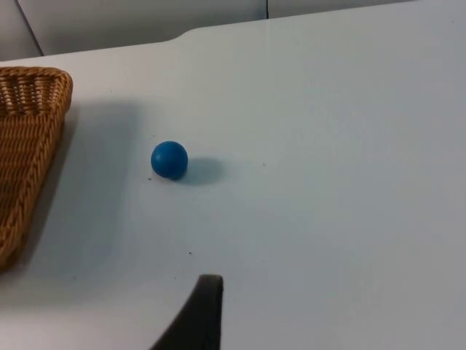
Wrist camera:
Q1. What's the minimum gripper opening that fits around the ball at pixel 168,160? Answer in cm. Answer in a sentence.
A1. The estimated width of the ball at pixel 168,160 is 4 cm.

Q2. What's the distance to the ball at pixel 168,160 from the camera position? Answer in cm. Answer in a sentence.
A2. The ball at pixel 168,160 is at a depth of 46 cm.

